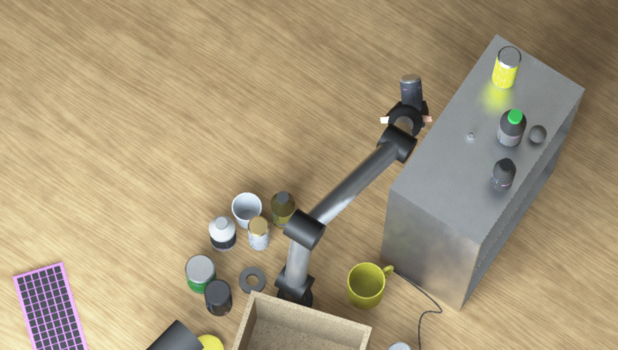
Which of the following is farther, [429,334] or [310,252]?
[429,334]

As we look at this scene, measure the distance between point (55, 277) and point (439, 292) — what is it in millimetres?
956

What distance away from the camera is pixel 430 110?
5.179 m

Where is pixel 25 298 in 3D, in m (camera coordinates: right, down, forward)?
(-0.703, 0.307, 5.010)

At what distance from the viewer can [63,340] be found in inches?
195.98

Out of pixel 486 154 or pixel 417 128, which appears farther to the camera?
pixel 417 128

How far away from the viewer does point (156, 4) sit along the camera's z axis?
17.276 feet

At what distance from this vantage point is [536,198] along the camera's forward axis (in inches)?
201.10

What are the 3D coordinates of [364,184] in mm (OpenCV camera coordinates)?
(126, 23, 4641)

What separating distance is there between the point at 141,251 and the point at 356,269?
0.549 meters

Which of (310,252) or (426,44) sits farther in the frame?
(426,44)

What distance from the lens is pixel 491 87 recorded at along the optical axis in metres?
4.547

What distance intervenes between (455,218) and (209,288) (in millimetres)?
748

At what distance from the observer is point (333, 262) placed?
5.055 metres

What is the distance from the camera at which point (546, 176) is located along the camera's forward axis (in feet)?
16.787

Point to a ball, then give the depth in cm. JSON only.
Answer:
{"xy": [538, 133], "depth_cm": 447.2}

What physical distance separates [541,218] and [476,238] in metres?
0.689

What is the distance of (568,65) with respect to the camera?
17.117 ft
